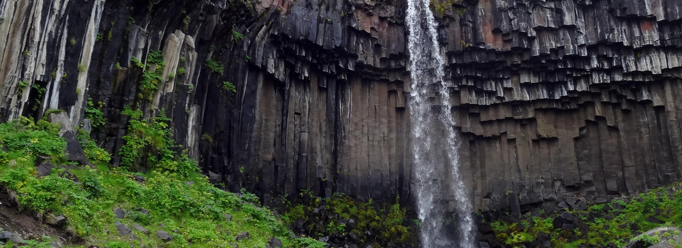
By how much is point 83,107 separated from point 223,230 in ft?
17.2

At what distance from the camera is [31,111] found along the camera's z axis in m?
13.6

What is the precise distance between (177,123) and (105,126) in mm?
2860

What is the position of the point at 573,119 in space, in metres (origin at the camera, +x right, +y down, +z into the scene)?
(11.35, -0.24, 25.70)

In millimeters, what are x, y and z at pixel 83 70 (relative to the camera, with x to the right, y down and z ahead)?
(-7224, -1507, 14953)

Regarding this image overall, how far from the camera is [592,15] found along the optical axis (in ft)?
79.7

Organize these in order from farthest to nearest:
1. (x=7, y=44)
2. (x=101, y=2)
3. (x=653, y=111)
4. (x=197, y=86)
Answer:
(x=653, y=111), (x=197, y=86), (x=101, y=2), (x=7, y=44)

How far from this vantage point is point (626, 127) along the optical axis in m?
24.4

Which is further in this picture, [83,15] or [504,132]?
[504,132]

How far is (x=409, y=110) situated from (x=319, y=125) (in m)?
4.93

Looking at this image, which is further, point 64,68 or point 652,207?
point 652,207

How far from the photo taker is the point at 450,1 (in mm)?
26254

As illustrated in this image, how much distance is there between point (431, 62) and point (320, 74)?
570 centimetres

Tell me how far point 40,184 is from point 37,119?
14.7 ft

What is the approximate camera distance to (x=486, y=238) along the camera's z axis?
927 inches

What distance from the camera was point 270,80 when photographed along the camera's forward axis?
23.3m

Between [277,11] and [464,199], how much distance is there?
12.6 meters

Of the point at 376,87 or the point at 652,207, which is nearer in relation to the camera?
the point at 652,207

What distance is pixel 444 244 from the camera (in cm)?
2407

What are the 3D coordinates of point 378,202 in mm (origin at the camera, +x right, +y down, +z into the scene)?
(1761, 3619, 24617)

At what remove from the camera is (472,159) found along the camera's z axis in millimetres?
26658

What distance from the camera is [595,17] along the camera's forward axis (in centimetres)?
2424

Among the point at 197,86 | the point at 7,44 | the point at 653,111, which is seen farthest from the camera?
the point at 653,111
